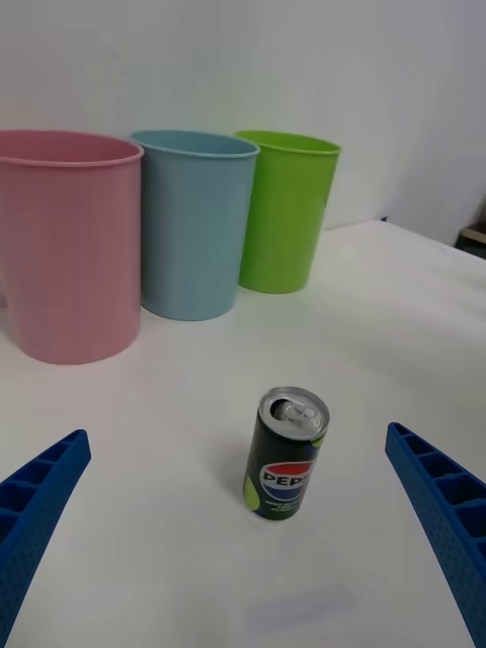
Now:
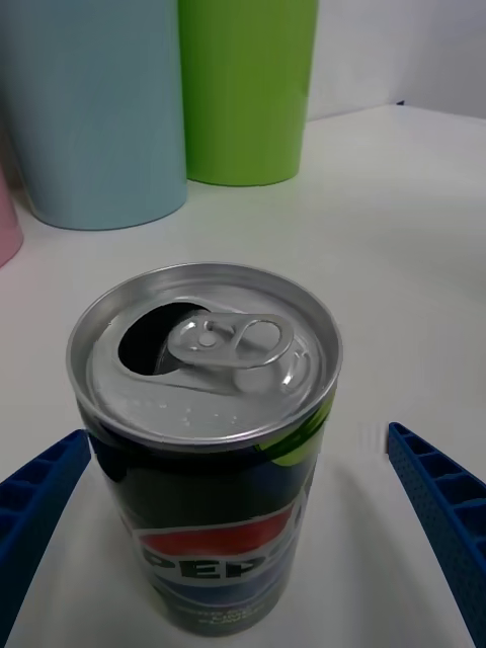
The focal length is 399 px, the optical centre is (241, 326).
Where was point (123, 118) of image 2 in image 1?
[214, 263]
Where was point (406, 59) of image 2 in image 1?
[390, 190]
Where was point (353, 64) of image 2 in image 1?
[351, 195]
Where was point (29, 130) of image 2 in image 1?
[160, 265]
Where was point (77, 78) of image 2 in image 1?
[195, 245]
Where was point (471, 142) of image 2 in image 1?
[428, 265]
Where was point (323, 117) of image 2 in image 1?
[326, 229]
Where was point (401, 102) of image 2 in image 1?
[384, 218]
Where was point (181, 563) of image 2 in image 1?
[276, 477]
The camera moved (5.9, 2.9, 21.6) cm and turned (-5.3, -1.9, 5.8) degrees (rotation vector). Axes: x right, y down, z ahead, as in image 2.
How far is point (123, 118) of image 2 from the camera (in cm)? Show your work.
In image 1: (214, 263)
Lens distortion: small
Without the rotation = (214, 263) rotated by (5.3, 1.9, -5.8) degrees = (219, 227)
Disparity in y = 227 − 118 = 109 px
Pixels from centre = 227 − 326 = -99 px
Depth = (focal length × move down − pixels from centre × move ahead) / disparity = (399 × 2.9 − (-99) × 21.6) / 109 = (1157.1 − (-2138.4)) / 109 = 3295.5 / 109 = 30.2 cm
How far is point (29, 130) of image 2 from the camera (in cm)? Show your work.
In image 1: (160, 265)
Lens distortion: small
Without the rotation = (160, 265) rotated by (5.3, 1.9, -5.8) degrees = (165, 235)
Disparity in x = 165 − 29 = 136 px
Pixels from centre = 165 − 241 = -76 px
Depth = (focal length × move right − pixels from centre × move ahead) / disparity = (399 × 5.9 − (-76) × 21.6) / 136 = (2354.1 − (-1641.6)) / 136 = 3995.7 / 136 = 29.4 cm
